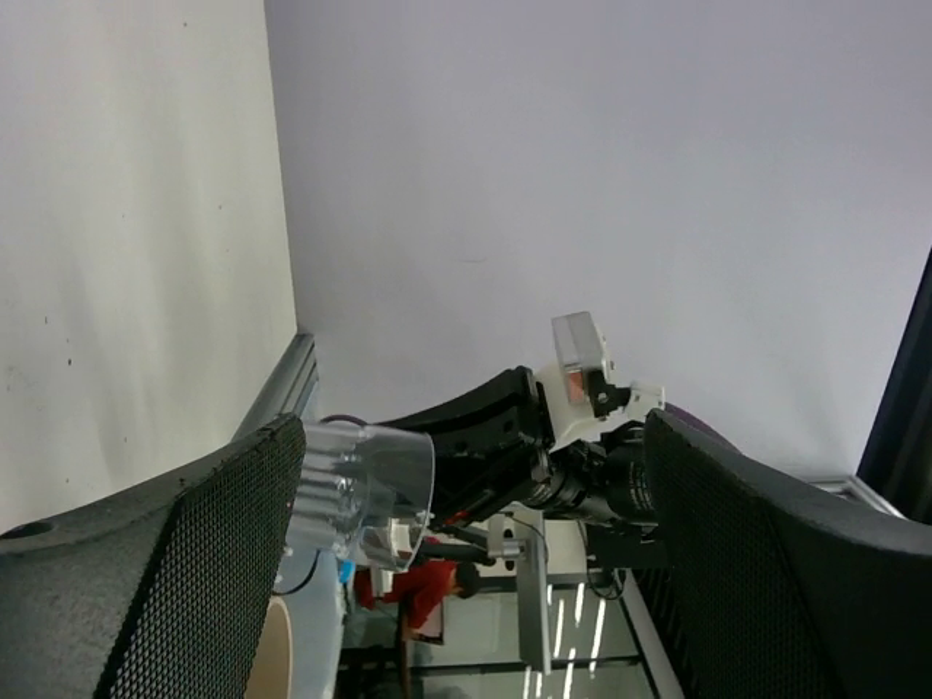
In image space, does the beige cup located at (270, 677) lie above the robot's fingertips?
no
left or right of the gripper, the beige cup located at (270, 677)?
left
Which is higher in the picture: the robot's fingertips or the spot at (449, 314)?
the spot at (449, 314)
